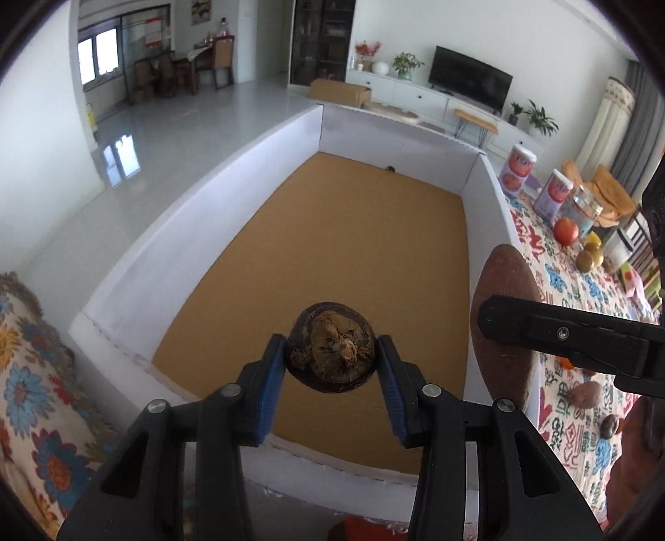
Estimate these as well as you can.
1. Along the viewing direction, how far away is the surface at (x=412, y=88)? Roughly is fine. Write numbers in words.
Seven feet.
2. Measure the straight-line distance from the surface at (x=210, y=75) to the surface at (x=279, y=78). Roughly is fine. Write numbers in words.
Four feet.
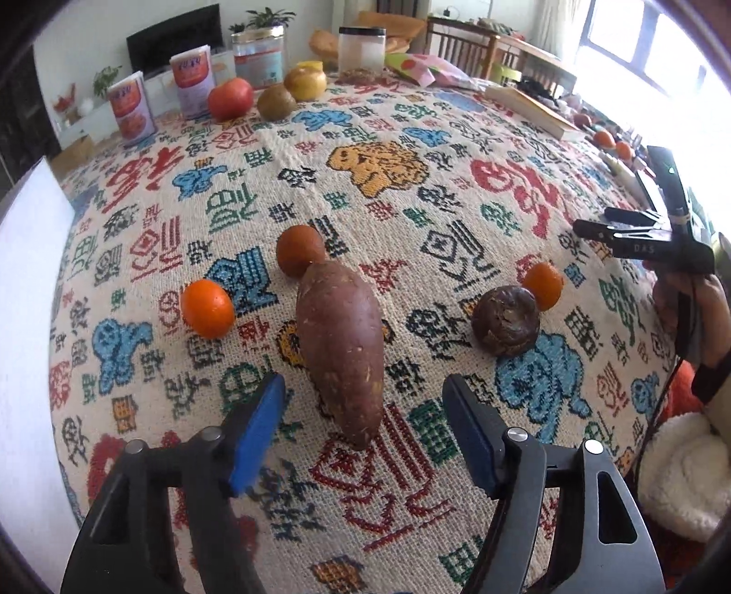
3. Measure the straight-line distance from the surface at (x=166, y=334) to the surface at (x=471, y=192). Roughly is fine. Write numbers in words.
One foot.
